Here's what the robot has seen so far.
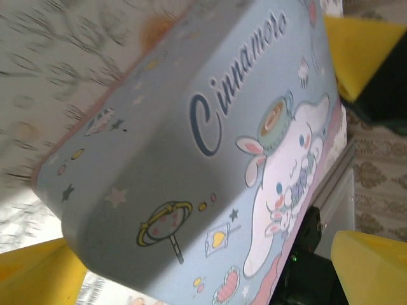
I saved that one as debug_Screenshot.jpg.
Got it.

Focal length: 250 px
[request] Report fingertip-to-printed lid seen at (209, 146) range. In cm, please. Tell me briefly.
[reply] Approximately 3.7 centimetres.
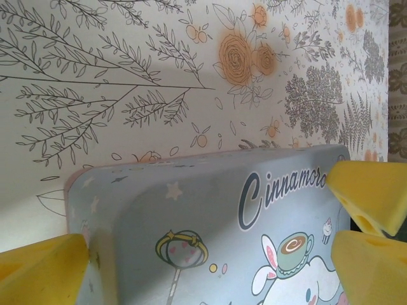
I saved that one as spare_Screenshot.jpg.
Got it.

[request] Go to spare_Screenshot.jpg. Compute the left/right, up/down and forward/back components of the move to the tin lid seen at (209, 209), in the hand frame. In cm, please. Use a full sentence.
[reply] Head 0.0 centimetres to the left, 1.5 centimetres up and 0.1 centimetres forward.
